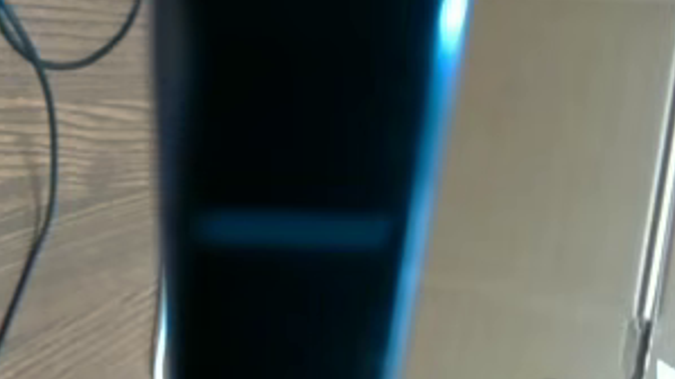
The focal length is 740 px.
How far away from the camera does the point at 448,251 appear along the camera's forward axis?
1002mm

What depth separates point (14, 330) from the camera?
0.475 metres

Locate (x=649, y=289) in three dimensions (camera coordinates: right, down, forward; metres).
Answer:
(0.368, 0.121, 0.945)

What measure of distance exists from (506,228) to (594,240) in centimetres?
10.2

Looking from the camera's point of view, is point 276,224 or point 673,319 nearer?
point 276,224

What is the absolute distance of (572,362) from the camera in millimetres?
979

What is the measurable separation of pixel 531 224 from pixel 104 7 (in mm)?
629

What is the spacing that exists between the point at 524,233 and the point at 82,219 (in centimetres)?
61.1

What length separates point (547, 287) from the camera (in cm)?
97.4

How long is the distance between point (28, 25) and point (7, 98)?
0.166 feet

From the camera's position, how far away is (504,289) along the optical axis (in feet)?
3.243

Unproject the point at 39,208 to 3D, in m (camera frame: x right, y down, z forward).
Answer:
(-0.207, 0.013, 0.485)

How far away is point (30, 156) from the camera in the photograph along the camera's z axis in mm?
471

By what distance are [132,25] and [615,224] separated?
2.113ft

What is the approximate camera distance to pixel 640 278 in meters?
0.945

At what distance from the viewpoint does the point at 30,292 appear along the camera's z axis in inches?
19.16

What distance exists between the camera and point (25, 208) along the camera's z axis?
47.2 centimetres

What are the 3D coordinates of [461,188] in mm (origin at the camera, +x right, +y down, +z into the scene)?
(156, -1, 988)

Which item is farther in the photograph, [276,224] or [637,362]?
[637,362]

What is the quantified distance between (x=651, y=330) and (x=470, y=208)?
255mm
